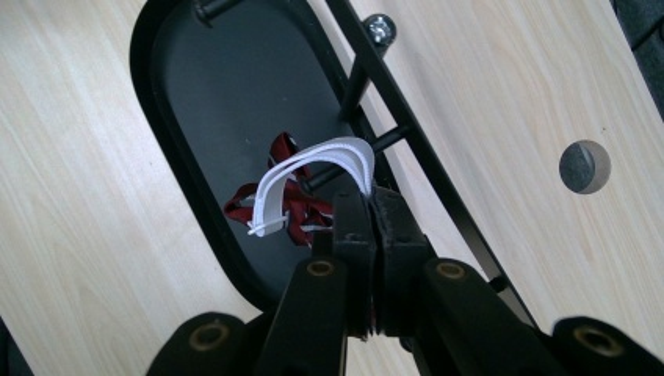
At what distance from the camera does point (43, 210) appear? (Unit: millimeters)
approx. 288 mm

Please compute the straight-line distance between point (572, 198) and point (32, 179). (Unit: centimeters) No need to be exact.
approx. 47 cm

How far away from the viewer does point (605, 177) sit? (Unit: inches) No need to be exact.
approx. 12 in

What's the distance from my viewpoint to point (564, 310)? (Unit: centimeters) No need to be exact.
approx. 31 cm

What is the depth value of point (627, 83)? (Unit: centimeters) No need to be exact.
approx. 31 cm

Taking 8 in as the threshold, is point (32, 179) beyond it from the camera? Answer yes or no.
yes

